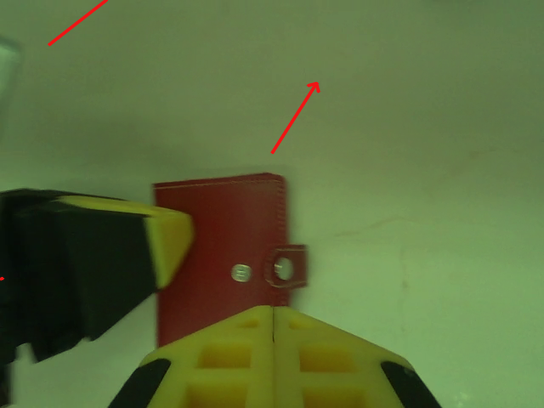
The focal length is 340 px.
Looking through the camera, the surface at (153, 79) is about 210 millimeters away.
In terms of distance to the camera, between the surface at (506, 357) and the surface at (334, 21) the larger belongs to the surface at (334, 21).
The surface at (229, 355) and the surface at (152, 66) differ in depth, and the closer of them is the surface at (229, 355).
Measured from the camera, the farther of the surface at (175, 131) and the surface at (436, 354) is the surface at (175, 131).
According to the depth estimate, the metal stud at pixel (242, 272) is 182 millimeters from the camera.
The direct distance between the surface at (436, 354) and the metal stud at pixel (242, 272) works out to 110 millimeters.
